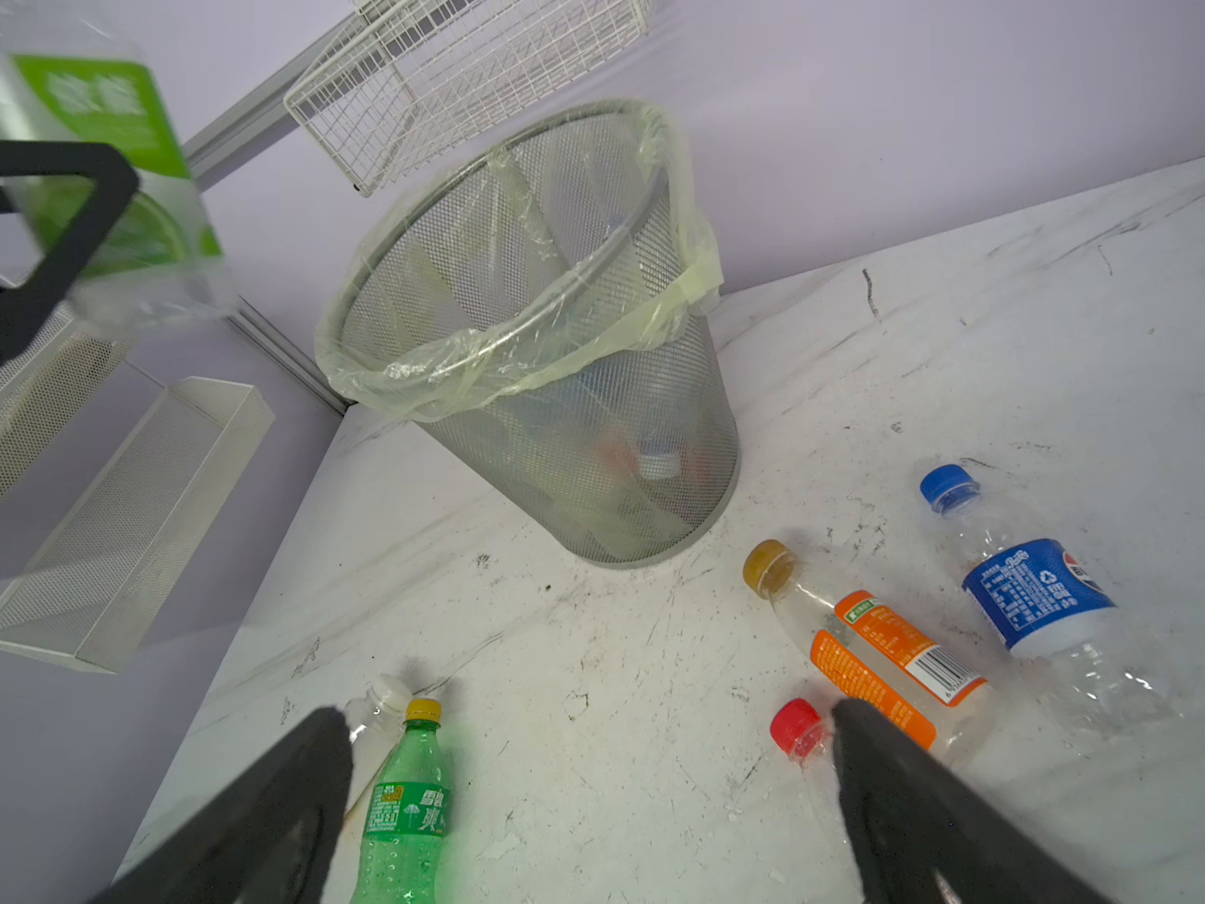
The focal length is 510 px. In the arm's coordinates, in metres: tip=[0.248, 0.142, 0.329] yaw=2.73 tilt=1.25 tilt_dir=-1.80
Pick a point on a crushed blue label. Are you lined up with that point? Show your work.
Crushed blue label: at (1032, 585)
Spot straight below the gripper: (836, 862)
Gap right in the picture ≈ 0.146 m
Gap up in the picture ≈ 0.104 m
Picture right, in the arm's axes = (cos(yaw), sin(yaw)) = (cos(2.73), sin(2.73)) = (-0.916, 0.400)
Picture up, in the arm's axes = (-sin(yaw), cos(yaw)) = (-0.400, -0.916)
Move = gap right × picture right + gap up × picture up = 0.146 × (-0.916, 0.400) + 0.104 × (-0.400, -0.916) = (-0.175, -0.037) m
Target = tip + move = (0.248, 0.142) + (-0.175, -0.037) = (0.073, 0.105) m
Distance to move = √((-0.175)² + (-0.037)²) = 0.179 m
Lined up (within 0.02 m)? 0.179 ≥ 0.02, so no
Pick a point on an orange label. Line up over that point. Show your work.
Orange label: at (831, 654)
Spot straight below the gripper: (836, 862)
Gap right in the picture ≈ 0.034 m
Gap up in the picture ≈ 0.091 m
Picture right, in the arm's axes = (cos(yaw), sin(yaw)) = (cos(2.73), sin(2.73)) = (-0.916, 0.400)
Picture up, in the arm's axes = (-sin(yaw), cos(yaw)) = (-0.400, -0.916)
Move = gap right × picture right + gap up × picture up = 0.034 × (-0.916, 0.400) + 0.091 × (-0.400, -0.916) = (-0.068, -0.070) m
Target = tip + move = (0.248, 0.142) + (-0.068, -0.070) = (0.180, 0.072) m
Distance to move = √((-0.068)² + (-0.070)²) = 0.098 m
Lined up to begin with (within 0.02 m)? 0.098 ≥ 0.02, so no
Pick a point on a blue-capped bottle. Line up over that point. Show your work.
Blue-capped bottle: at (1092, 664)
Spot straight below the gripper: (836, 862)
Gap right in the picture ≈ 0.153 m
Gap up in the picture ≈ 0.065 m
Picture right, in the arm's axes = (cos(yaw), sin(yaw)) = (cos(2.73), sin(2.73)) = (-0.916, 0.400)
Picture up, in the arm's axes = (-sin(yaw), cos(yaw)) = (-0.400, -0.916)
Move = gap right × picture right + gap up × picture up = 0.153 × (-0.916, 0.400) + 0.065 × (-0.400, -0.916) = (-0.166, 0.002) m
Target = tip + move = (0.248, 0.142) + (-0.166, 0.002) = (0.082, 0.144) m
Distance to move = √((-0.166)² + 0.002²) = 0.166 m
Lined up to begin with (within 0.02 m)? 0.166 ≥ 0.02, so no
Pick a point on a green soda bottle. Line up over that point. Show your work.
Green soda bottle: at (409, 804)
Spot straight below the gripper: (836, 862)
Gap right in the picture ≈ -0.286 m
Gap up in the picture ≈ 0.041 m
Picture right, in the arm's axes = (cos(yaw), sin(yaw)) = (cos(2.73), sin(2.73)) = (-0.916, 0.400)
Picture up, in the arm's axes = (-sin(yaw), cos(yaw)) = (-0.400, -0.916)
Move = gap right × picture right + gap up × picture up = -0.286 × (-0.916, 0.400) + 0.041 × (-0.400, -0.916) = (0.246, -0.152) m
Target = tip + move = (0.248, 0.142) + (0.246, -0.152) = (0.494, -0.010) m
Distance to move = √(0.246² + (-0.152)²) = 0.289 m
Lined up to begin with (within 0.02 m)? 0.289 ≥ 0.02, so no
